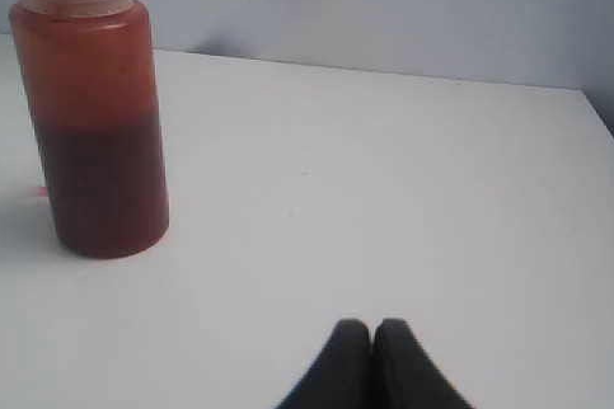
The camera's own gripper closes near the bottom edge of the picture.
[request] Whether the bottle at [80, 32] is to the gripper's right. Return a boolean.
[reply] false
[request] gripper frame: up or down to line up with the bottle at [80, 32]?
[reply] up
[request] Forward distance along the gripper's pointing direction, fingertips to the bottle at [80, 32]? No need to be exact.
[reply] approximately 26cm
